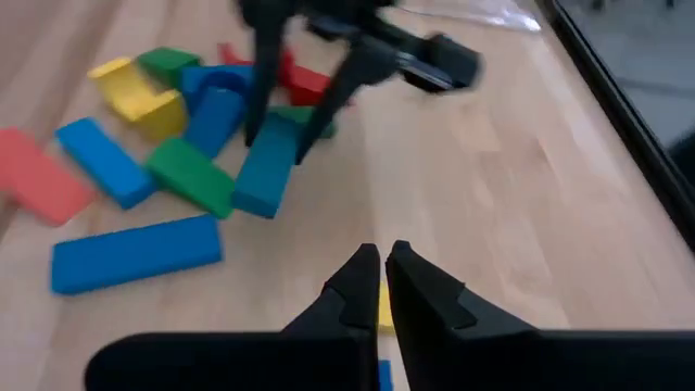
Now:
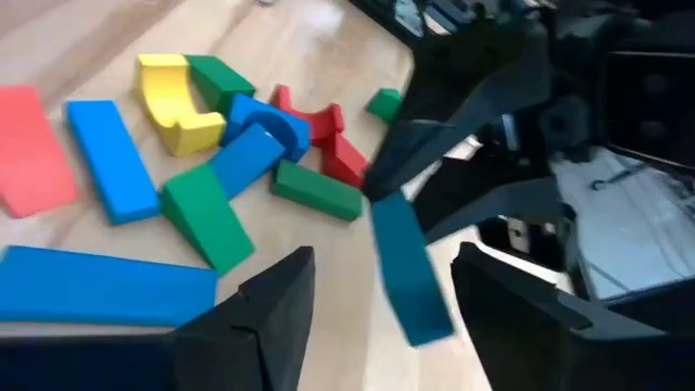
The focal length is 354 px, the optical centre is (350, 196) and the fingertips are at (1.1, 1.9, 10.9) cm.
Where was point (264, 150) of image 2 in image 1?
[225, 105]
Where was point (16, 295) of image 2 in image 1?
[71, 273]
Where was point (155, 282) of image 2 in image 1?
[167, 236]
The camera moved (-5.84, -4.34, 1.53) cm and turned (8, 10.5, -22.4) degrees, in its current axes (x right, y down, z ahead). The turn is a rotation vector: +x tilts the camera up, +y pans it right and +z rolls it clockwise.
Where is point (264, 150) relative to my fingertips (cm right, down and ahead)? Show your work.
Same point in image 1: (225, 105)
Lens distortion: small
With the camera's turn undone = (225, 105) rotated by (-8, -10.5, 22.4) degrees = (192, 96)
Disparity in x = 192 − 264 = -72 px
Pixels from centre = 192 − 350 = -158 px
Depth = (focal length × move right − pixels from centre × move ahead) / disparity = (354 × (-5.84) − (-158) × 1.53) / (-72) = (-2067.36 − (-241.74)) / (-72) = -1825.62 / (-72) = 25.4 cm
Right of the camera = (x − centre x) × depth / focal length = (264 − 350) × 25.4 / 354 = -6.2 cm
Down from the camera = (y − centre y) × depth / focal length = (150 − 196) × 25.4 / 354 = -3.3 cm
From the fingertips = (right, down, depth) − fingertips = (-6.2, -3.3, 25.4) − (1.1, 1.9, 10.9) = (-7.3, -5.2, 14.5) cm
Between the fingers? no
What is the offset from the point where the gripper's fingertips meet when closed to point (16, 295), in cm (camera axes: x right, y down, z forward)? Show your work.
Same point in image 1: (71, 273)
Lens distortion: small
With the camera's turn undone = (71, 273) rotated by (-8, -10.5, 22.4) degrees = (-82, 192)
Disparity in y = 192 − 295 = -103 px
Pixels from centre = 192 − 196 = -4 px
Depth = (focal length × move down − pixels from centre × move ahead) / disparity = (354 × (-4.34) − (-4) × 1.53) / (-103) = (-1536.36 − (-6.12)) / (-103) = -1530.24 / (-103) = 14.9 cm
Right of the camera = (x − centre x) × depth / focal length = (16 − 350) × 14.9 / 354 = -14.1 cm
Down from the camera = (y − centre y) × depth / focal length = (295 − 196) × 14.9 / 354 = 4.2 cm
From the fingertips = (right, down, depth) − fingertips = (-14.1, 4.2, 14.9) − (1.1, 1.9, 10.9) = (-15.2, 2.3, 4.0) cm
Between the fingers? no
